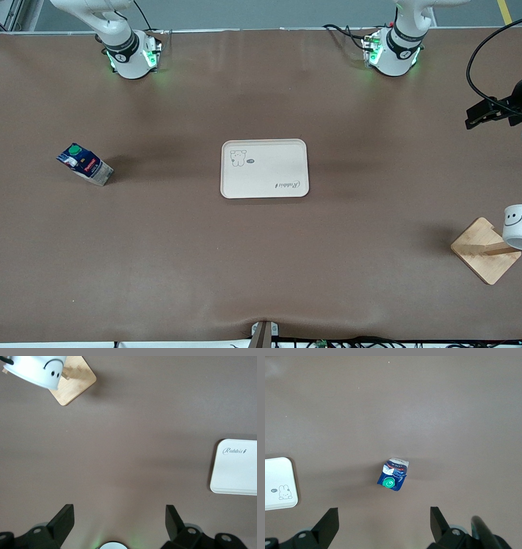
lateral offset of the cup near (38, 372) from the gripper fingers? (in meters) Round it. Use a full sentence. The side-to-side move that centers the gripper on the cup near (38, 372) is 0.15 m left.
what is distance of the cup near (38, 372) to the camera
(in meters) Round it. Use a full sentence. Relative to the camera, the cup near (38, 372) sits at a depth of 0.28 m.
